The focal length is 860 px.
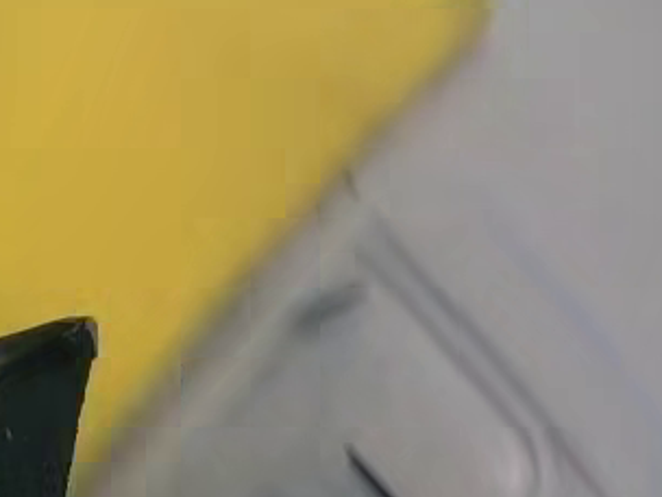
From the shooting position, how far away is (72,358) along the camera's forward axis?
0.317 feet

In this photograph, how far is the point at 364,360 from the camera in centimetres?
27.8

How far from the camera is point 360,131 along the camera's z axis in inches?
11.88

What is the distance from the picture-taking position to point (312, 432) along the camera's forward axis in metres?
0.258

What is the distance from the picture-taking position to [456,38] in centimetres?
34.7

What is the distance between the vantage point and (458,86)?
0.355 metres

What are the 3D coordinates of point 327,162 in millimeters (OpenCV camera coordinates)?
(-1, -29, 289)

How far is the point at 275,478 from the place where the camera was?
9.69 inches

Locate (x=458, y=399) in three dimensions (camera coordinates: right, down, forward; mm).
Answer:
(44, 53, 298)

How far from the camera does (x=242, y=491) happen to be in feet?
0.782

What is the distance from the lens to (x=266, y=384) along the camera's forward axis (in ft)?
0.836
